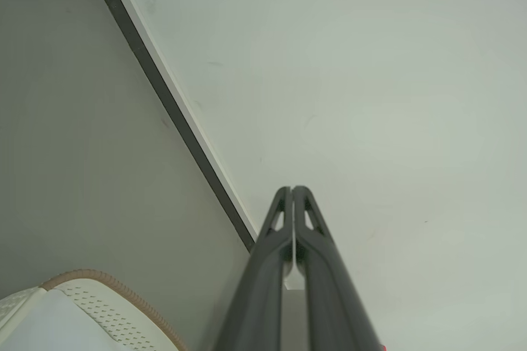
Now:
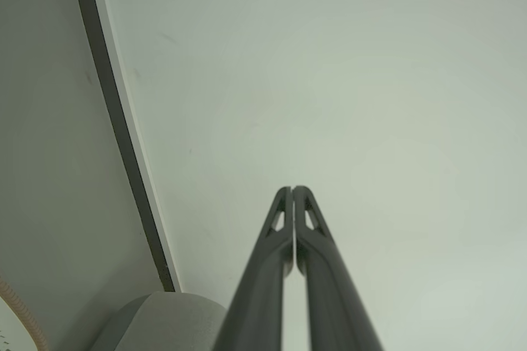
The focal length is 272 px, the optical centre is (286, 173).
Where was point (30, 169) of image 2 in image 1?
[141, 208]
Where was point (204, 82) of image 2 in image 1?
[255, 92]
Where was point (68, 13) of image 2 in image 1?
[133, 73]
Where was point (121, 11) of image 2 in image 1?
[172, 56]
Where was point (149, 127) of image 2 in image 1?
[221, 148]
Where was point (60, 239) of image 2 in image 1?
[177, 260]
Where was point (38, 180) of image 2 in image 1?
[149, 216]
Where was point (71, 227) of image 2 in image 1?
[183, 249]
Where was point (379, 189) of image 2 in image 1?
[466, 143]
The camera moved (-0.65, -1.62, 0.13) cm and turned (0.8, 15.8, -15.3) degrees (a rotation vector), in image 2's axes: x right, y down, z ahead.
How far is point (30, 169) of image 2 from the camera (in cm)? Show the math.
Same point in image 1: (141, 208)
Lens distortion: too large to triangulate
Depth by eye ≈ 48.4 cm
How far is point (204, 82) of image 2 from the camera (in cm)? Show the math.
Same point in image 1: (255, 92)
Lens distortion: small
Without the rotation = (255, 92) rotated by (-0.8, -15.8, 15.3) degrees = (200, 75)
Disparity in y = 75 - 82 = -7 px, too small to triangulate
Depth by eye ≈ 64.7 cm
